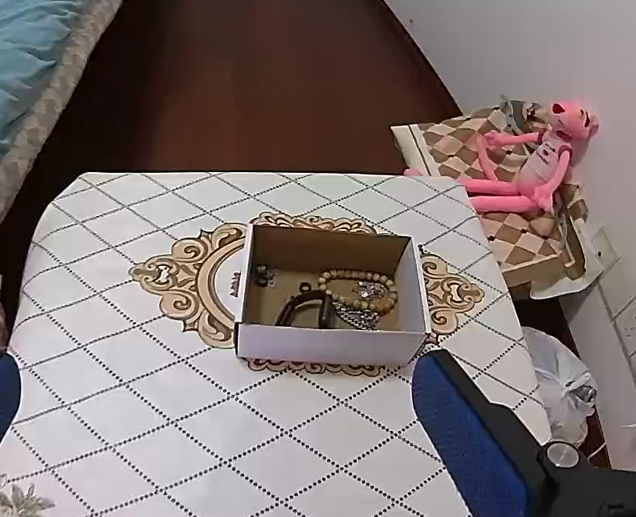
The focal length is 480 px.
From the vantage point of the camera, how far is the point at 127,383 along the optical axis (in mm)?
426

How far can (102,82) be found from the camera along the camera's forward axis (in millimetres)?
1470

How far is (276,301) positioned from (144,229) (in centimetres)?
18.4

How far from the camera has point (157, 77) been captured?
60.10 inches

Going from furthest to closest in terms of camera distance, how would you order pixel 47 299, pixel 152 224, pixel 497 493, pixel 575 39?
pixel 575 39
pixel 152 224
pixel 47 299
pixel 497 493

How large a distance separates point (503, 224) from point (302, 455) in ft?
2.366

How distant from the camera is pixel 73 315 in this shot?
45.8cm

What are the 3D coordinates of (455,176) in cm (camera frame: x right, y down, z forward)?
(30.8, -17.2, 102.1)

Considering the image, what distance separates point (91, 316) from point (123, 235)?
118 millimetres

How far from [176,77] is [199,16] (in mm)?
560

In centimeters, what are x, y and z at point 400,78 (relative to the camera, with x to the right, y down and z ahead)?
(33.4, -66.8, 172.3)

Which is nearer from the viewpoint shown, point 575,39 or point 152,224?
point 152,224

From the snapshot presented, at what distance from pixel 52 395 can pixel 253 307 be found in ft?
0.737

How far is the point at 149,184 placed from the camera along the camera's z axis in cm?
59.2

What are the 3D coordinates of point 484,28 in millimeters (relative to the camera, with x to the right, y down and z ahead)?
(525, -650, 1247)

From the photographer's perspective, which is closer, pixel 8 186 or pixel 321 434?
pixel 321 434

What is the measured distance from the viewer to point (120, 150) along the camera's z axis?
4.163 feet

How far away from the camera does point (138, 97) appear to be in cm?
144.0

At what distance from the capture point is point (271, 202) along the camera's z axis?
23.68 inches

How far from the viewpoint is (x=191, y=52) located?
166.0cm

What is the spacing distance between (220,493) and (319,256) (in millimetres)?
265

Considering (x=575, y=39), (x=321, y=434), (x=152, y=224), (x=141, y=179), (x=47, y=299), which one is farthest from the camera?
(x=575, y=39)

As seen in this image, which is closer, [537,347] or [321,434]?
[321,434]
